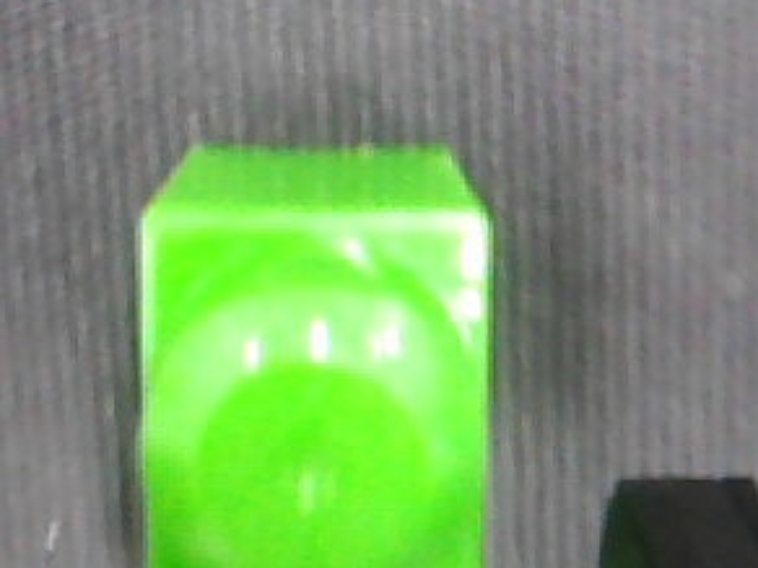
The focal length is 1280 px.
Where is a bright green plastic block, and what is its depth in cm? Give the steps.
Location: (310, 278)
Edge pixels: (149, 514), (481, 514)
Size in pixels = 481 - 149 = 332 px
Real size ≈ 2.9 cm
Distance = focal length × real size / size in pixels = 1280 × 2.9 / 332 = 11.2 cm
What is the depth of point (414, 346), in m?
0.10
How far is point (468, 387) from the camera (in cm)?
10.7
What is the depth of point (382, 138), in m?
0.14
